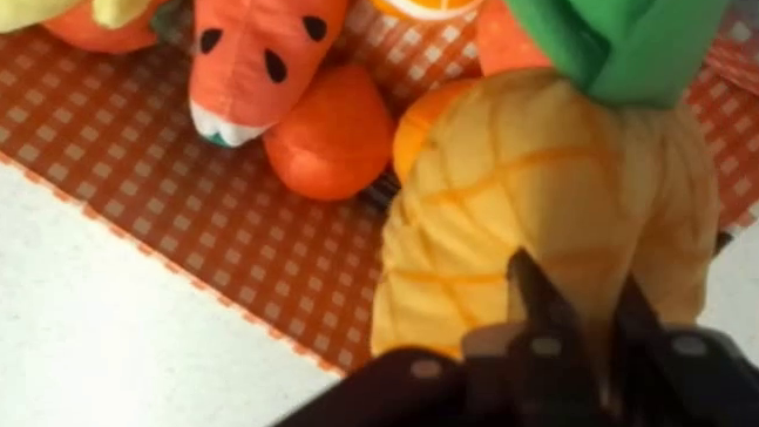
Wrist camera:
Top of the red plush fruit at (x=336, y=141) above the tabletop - 0.062 m
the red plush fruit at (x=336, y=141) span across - 0.049 m
